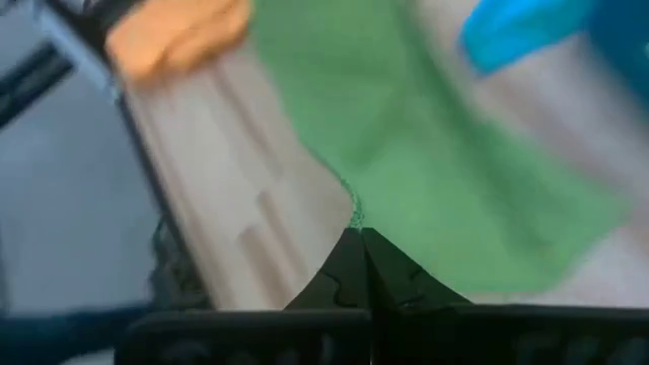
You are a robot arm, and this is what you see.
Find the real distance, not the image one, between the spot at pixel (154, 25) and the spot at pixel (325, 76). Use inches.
Straight line: 10.1 inches.
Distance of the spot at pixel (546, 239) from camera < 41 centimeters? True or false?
true
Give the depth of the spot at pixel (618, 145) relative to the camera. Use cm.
Around 29.2 centimeters.
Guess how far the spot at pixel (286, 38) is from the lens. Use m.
Looks like 0.425 meters.
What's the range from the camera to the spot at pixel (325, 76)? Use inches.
Maybe 15.5 inches.
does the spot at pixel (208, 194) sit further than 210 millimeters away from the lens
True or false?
true
